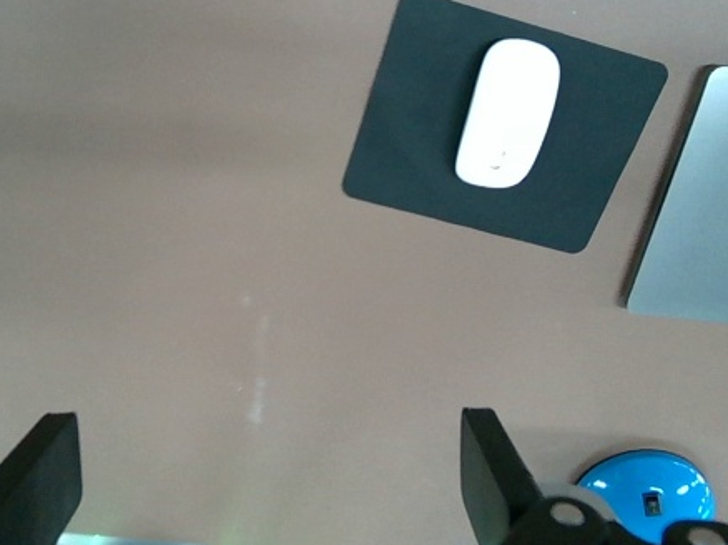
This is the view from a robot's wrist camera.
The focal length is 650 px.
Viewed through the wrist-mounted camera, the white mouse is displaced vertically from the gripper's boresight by 83 millimeters up.
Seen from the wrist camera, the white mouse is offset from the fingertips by 150 millimeters right.
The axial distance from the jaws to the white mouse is 305 millimeters.
